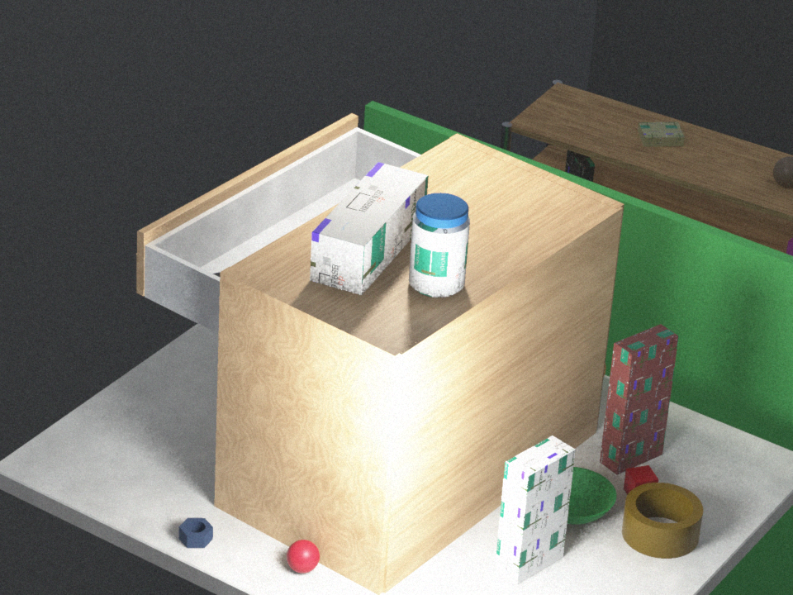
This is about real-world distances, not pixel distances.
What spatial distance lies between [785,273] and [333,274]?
0.810 meters

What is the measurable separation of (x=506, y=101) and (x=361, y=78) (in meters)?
0.367

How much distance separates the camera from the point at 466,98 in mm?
6382

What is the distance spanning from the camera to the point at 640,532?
11.204ft

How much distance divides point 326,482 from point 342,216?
0.339m

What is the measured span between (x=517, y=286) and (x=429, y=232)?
17.2cm

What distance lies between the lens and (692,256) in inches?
150.56

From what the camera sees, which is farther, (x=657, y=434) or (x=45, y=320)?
(x=45, y=320)

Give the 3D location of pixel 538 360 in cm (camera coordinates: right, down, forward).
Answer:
(18.6, 8.3, 342.9)

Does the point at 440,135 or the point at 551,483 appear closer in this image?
the point at 551,483

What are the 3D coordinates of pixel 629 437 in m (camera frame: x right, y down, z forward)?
(0.318, 0.191, 3.552)

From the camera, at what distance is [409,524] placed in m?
3.311

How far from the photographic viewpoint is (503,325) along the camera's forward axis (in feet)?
10.871

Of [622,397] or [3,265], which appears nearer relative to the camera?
[622,397]

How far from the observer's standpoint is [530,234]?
11.117 feet

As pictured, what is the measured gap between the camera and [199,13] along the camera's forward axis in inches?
263.43

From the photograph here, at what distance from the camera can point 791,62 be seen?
5557 mm
